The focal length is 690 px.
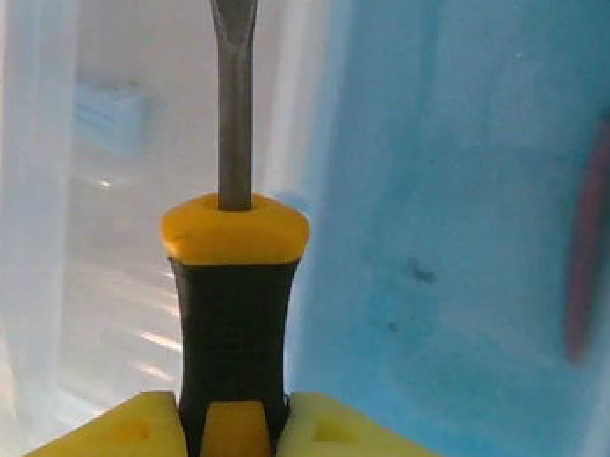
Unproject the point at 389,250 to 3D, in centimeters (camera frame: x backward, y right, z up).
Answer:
(-21.0, 2.4, -0.6)

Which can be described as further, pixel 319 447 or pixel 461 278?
pixel 461 278

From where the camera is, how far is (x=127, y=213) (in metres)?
0.24

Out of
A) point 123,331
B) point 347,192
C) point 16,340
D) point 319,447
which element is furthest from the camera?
point 16,340

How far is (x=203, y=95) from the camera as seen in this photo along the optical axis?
21.8 centimetres

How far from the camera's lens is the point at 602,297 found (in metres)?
0.19

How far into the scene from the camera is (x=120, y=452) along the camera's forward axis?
0.07 meters

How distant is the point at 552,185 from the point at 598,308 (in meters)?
0.04

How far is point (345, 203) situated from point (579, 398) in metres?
0.08

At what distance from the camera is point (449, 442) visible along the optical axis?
21.9 cm

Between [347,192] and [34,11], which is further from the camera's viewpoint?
[34,11]

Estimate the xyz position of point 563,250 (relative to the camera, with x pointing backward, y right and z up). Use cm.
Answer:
(-19.2, 6.7, -0.5)

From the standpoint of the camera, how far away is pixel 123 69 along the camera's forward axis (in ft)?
0.74

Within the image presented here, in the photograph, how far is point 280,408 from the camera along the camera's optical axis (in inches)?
3.30

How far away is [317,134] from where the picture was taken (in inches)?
8.22

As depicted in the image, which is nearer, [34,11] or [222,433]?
[222,433]

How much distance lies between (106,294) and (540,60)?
16.6cm

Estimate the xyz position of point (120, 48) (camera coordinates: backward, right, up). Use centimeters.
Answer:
(-22.4, -6.2, 6.1)

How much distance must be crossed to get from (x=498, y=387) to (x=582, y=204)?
0.06 m

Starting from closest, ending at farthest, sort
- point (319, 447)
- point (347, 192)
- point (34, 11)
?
1. point (319, 447)
2. point (347, 192)
3. point (34, 11)

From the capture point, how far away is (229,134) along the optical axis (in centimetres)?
8.3

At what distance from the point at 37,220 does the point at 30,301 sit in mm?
35

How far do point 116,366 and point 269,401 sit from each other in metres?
0.19
